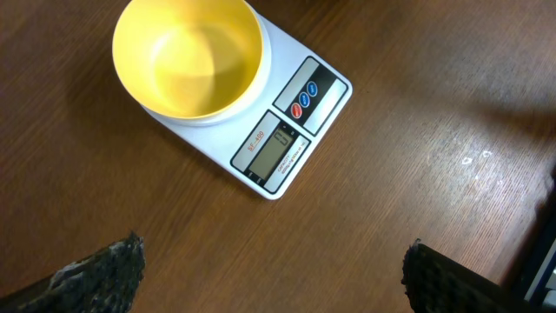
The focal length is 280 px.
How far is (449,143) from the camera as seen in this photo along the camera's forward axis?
1.044ft

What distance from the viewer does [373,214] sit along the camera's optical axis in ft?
0.99

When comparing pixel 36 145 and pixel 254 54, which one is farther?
pixel 36 145

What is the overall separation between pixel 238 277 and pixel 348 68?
257mm

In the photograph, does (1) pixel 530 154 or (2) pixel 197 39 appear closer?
(2) pixel 197 39

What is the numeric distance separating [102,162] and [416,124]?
1.125 ft

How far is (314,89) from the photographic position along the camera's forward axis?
0.969 feet

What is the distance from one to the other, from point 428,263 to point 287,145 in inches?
8.25

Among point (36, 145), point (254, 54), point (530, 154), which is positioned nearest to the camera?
point (254, 54)

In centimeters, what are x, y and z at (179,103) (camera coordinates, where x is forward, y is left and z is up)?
(26.3, 9.3, 5.0)

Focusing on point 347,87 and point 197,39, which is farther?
point 347,87

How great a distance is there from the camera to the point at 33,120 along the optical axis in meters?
0.29

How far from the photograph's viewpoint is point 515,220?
0.31 m

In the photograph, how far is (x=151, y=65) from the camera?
0.857ft

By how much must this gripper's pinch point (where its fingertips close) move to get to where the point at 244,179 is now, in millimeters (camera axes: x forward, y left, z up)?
(183, 32, 12)

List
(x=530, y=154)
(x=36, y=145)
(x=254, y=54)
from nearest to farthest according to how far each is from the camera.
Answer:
(x=254, y=54), (x=36, y=145), (x=530, y=154)

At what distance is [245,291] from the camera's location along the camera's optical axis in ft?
0.93

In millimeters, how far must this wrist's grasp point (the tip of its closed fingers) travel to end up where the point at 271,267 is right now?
209

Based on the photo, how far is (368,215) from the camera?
30.2 centimetres

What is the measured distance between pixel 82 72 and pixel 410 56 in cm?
36.9

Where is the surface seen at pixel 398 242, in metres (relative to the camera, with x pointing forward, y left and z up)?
(0.301, -0.128, -0.091)

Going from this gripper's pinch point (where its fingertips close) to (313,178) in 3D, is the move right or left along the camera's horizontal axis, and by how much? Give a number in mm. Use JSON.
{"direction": "right", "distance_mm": 38}

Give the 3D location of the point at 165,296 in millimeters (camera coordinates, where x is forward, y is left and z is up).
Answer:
(278, 112, -138)

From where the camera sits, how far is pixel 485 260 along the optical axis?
30.4 cm

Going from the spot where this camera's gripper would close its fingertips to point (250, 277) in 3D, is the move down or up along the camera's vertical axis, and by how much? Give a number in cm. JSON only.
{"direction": "down", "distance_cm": 8.9}

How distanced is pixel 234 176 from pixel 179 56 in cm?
13.0

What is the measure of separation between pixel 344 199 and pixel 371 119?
9.5 cm
